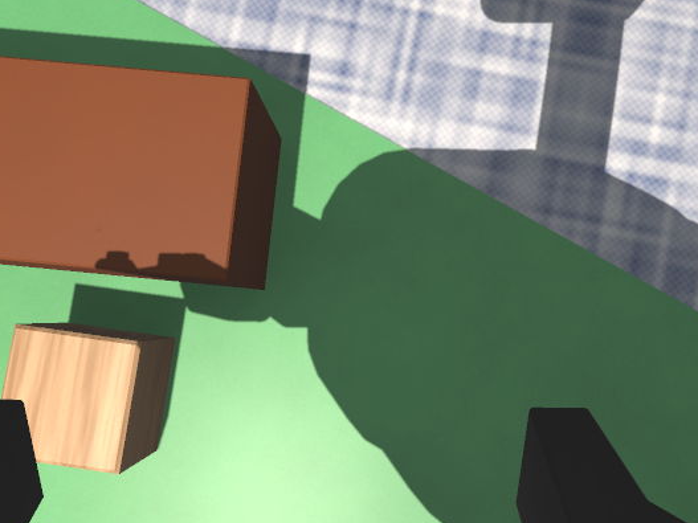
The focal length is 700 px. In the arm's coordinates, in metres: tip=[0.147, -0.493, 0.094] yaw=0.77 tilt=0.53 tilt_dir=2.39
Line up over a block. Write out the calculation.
Block: at (77, 167)
Going straight down, the gripper lands at: (328, 380)
Gap right in the image ~ -0.056 m
Gap up in the image ~ 0.053 m
Image right, in the arm's axes = (cos(yaw), sin(yaw)) = (cos(0.77), sin(0.77)) = (0.718, 0.696)
Image up, in the arm's axes = (-sin(yaw), cos(yaw)) = (-0.696, 0.718)
Move = gap right * image right + gap up * image up = -0.056 * (0.718, 0.696) + 0.053 * (-0.696, 0.718) = (-0.077, -0.001) m
New position = tip + move = (0.147, -0.493) + (-0.077, -0.001) = (0.070, -0.494) m
Distance to move = sqrt((-0.077)**2 + (-0.001)**2) = 0.077 m
Lined up before moving (within 0.02 m)? 0.077 >= 0.02, so no
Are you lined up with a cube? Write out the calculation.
Cube: at (89, 392)
Going straight down, the gripper lands at: (328, 380)
Gap right in the image ~ -0.059 m
Gap up in the image ~ -0.001 m
Image right, in the arm's axes = (cos(yaw), sin(yaw)) = (cos(0.77), sin(0.77)) = (0.718, 0.696)
Image up, in the arm's axes = (-sin(yaw), cos(yaw)) = (-0.696, 0.718)
Move = gap right * image right + gap up * image up = -0.059 * (0.718, 0.696) + (-0.001) * (-0.696, 0.718) = (-0.042, -0.042) m
New position = tip + move = (0.147, -0.493) + (-0.042, -0.042) = (0.105, -0.535) m
Distance to move = sqrt((-0.042)**2 + (-0.042)**2) = 0.059 m
Lined up (within 0.02 m)? 0.059 >= 0.02, so no
